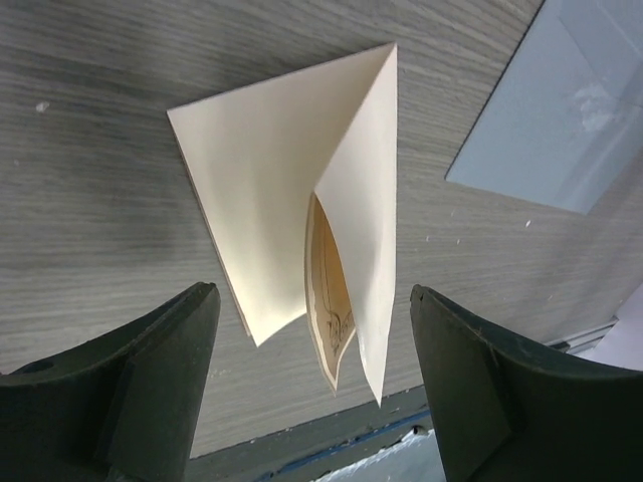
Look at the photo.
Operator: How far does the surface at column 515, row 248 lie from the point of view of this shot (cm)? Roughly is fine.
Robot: 32 cm
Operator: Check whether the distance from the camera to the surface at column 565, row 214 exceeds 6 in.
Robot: yes
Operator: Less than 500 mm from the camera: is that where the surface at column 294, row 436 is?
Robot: yes
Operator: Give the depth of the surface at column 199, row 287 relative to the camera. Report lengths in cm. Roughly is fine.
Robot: 14 cm
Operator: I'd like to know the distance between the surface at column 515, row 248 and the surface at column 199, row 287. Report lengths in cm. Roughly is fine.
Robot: 28 cm
